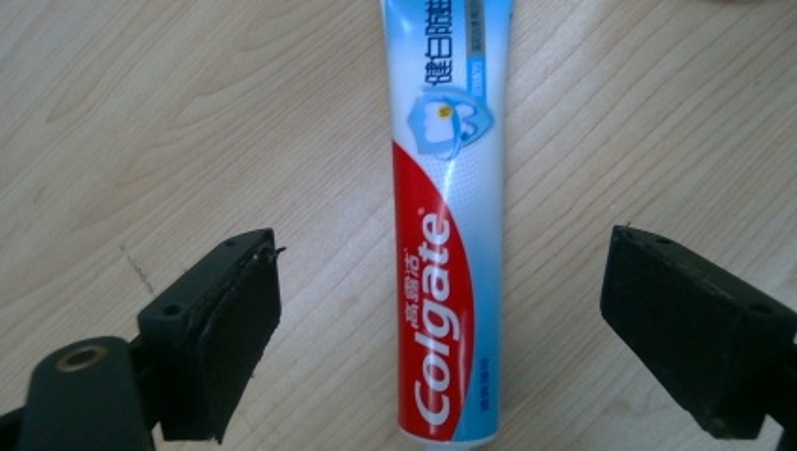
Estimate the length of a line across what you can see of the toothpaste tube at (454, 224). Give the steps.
Actual span ≈ 3.8 cm
Opposite edges: (397, 224), (500, 224)
Span in the image = 500 - 397 = 103 px
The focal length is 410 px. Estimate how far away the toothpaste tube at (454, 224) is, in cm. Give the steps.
Depth = focal length × actual span / span in the image = 410 × 3.8 / 103 = 15.1 cm
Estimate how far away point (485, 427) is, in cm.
14.0
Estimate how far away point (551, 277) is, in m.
0.166
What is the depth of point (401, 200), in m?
0.152
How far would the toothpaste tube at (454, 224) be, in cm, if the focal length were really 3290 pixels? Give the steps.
Depth = focal length × actual span / span in the image = 3290 × 3.8 / 103 = 121.4 cm
